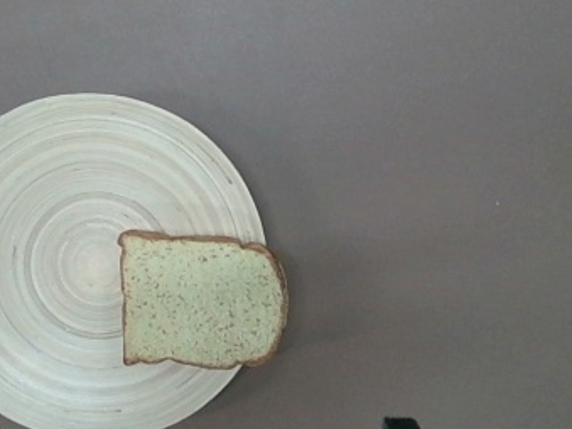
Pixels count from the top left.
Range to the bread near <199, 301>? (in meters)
0.544 meters.
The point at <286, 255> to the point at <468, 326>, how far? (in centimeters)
17.9 centimeters.
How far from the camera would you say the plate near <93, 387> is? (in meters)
0.575 meters.
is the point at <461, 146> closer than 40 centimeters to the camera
Nope.
